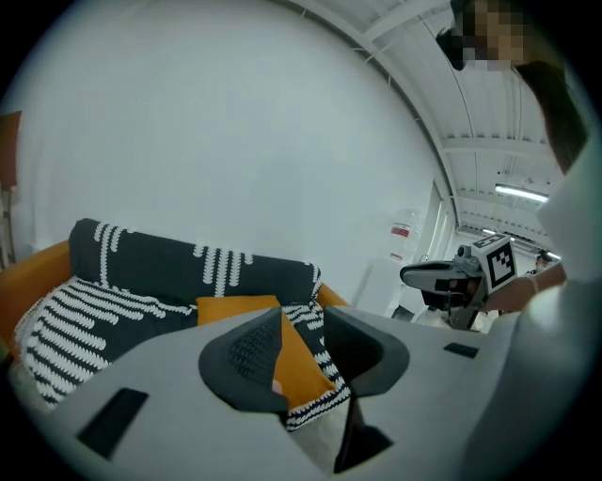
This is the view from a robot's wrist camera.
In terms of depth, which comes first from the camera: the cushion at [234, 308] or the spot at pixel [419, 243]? the cushion at [234, 308]
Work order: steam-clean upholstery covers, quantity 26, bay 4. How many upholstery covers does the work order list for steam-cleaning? 26 covers
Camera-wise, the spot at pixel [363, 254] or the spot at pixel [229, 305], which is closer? the spot at pixel [229, 305]
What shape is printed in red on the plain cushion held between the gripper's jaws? None; it's plain, with no red print.
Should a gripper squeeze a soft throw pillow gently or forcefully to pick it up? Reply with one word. Gently
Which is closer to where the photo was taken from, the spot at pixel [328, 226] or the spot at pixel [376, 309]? the spot at pixel [328, 226]
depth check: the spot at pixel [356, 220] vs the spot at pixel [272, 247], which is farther the spot at pixel [356, 220]
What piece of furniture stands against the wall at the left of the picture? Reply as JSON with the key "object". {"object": "sofa"}
